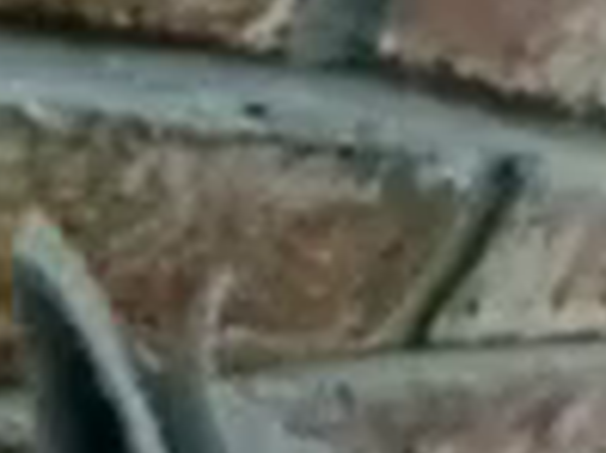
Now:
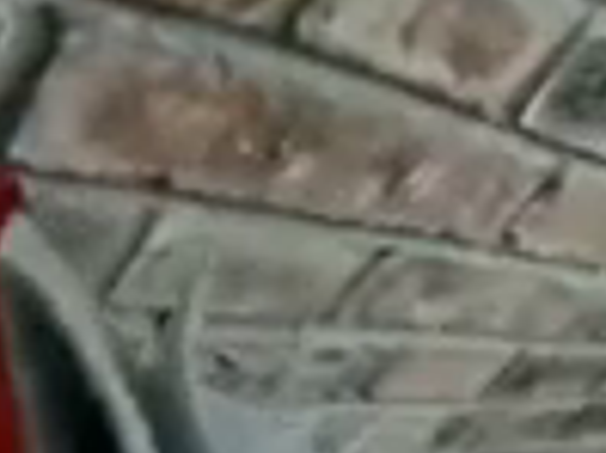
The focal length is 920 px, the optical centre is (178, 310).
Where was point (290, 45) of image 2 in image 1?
[423, 350]
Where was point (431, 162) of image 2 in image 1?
[582, 398]
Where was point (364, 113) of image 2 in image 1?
[508, 383]
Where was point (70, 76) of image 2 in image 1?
out of view
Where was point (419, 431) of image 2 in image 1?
out of view
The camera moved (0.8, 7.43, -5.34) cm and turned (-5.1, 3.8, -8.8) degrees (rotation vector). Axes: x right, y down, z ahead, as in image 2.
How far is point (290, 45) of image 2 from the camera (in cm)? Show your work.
Match in image 1: (423, 350)
Lens distortion: too large to triangulate
Depth by eye ≈ 25.6 cm
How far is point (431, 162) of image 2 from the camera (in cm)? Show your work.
Match in image 1: (582, 398)
Lens distortion: too large to triangulate
Depth by eye ≈ 33.0 cm
